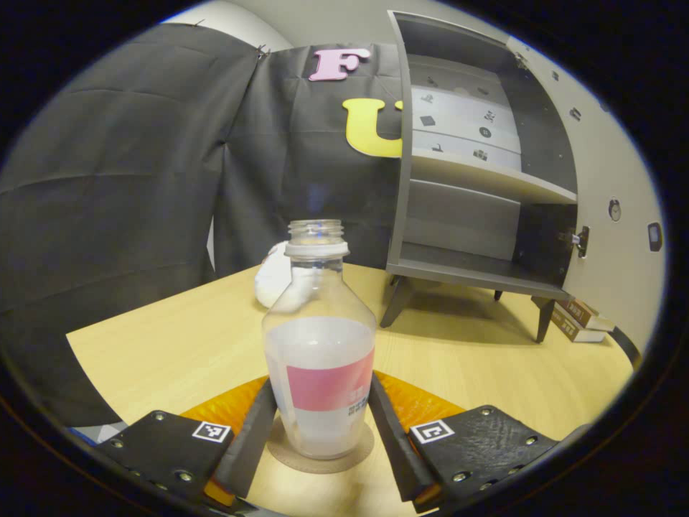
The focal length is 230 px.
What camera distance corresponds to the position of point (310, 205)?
0.862 meters

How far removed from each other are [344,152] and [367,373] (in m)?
0.854

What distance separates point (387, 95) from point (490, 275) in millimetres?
873

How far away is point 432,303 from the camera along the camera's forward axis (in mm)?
529

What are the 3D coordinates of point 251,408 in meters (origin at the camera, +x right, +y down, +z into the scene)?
(-0.047, 0.091, 0.090)

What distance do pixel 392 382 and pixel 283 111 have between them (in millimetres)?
1095

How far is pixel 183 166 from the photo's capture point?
665 millimetres

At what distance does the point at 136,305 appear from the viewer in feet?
1.879

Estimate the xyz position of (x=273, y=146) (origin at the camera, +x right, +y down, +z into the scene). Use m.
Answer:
(-0.287, -0.535, 0.824)

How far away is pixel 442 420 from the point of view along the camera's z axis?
71 mm

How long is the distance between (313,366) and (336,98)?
1055mm

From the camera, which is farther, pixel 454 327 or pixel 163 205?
pixel 163 205

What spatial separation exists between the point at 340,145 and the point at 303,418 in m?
0.903

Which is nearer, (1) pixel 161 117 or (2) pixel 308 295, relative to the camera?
(2) pixel 308 295

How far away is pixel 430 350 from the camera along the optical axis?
0.336 m

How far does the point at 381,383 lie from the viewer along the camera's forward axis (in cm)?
12.3

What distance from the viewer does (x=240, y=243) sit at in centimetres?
96.0

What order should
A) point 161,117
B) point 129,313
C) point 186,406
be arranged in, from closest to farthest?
point 186,406, point 129,313, point 161,117

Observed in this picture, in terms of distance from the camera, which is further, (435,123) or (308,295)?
(435,123)

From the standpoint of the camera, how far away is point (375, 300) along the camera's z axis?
54.2 centimetres

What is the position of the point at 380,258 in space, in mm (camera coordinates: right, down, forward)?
(130, -2, 830)

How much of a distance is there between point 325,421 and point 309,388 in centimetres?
3.3

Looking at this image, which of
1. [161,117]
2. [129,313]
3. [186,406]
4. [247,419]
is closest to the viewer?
[247,419]
